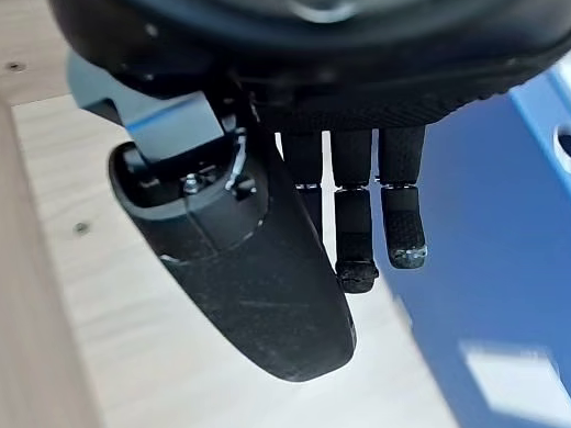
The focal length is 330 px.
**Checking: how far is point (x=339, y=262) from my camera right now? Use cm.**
15.0

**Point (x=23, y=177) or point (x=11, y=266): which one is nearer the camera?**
point (x=11, y=266)

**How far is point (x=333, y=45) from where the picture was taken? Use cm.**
4.8

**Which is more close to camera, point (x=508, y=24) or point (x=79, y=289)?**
point (x=508, y=24)

